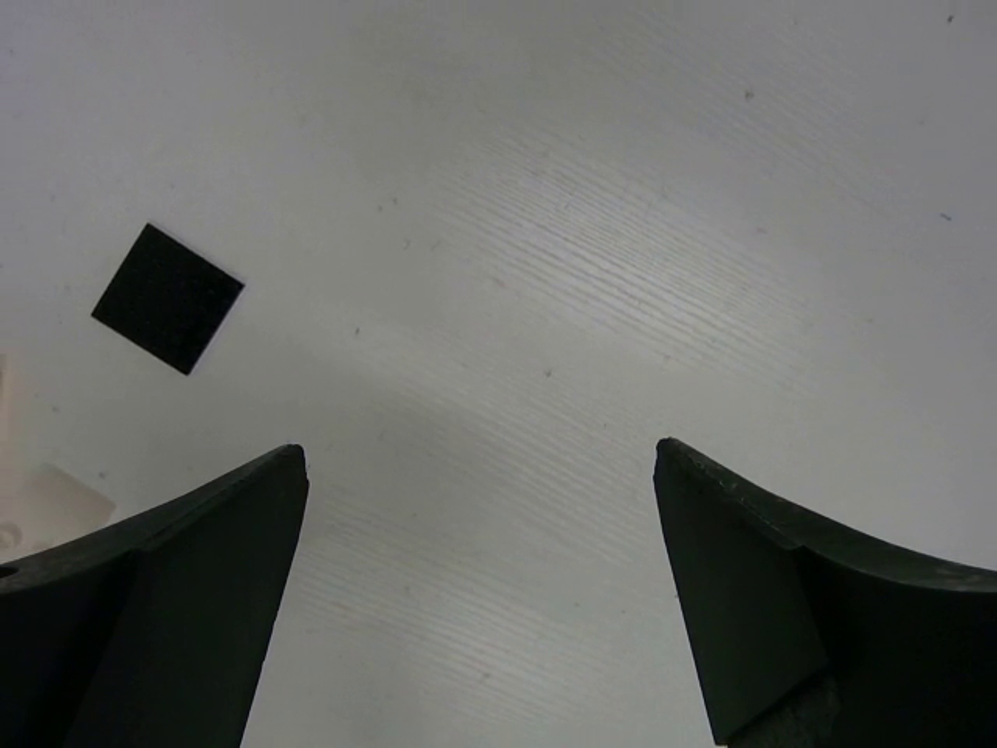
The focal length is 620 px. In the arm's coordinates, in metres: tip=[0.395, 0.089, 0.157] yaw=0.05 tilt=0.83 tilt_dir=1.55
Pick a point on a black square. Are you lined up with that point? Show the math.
Black square: at (167, 299)
Where the gripper would land if it went straight down: (469, 408)
Error right in the picture ~ -0.130 m
Error up in the picture ~ 0.051 m
Picture right, in the arm's axes = (cos(yaw), sin(yaw)) = (cos(0.05), sin(0.05)) = (0.999, 0.050)
Picture up, in the arm's axes = (-sin(yaw), cos(yaw)) = (-0.050, 0.999)
Move = error right * picture right + error up * picture up = -0.130 * (0.999, 0.050) + 0.051 * (-0.050, 0.999) = (-0.132, 0.044) m
Goal = tip + move = (0.395, 0.089) + (-0.132, 0.044) = (0.263, 0.133) m
Distance to move = sqrt((-0.132)**2 + 0.044**2) = 0.139 m
Lined up (within 0.02 m)? 0.139 >= 0.02, so no
